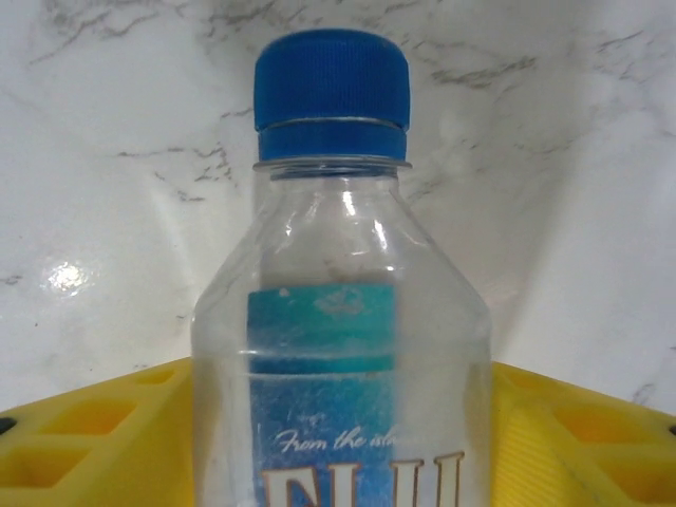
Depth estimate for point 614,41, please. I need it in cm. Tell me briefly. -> It's 11.5 cm away.
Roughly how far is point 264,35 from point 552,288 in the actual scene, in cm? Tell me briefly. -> Straight line: 10.9 cm.
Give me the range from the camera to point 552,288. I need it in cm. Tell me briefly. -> Roughly 12.4 cm.
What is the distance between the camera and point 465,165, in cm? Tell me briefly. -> About 11.5 cm.
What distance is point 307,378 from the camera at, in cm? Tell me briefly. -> 6.4 cm.
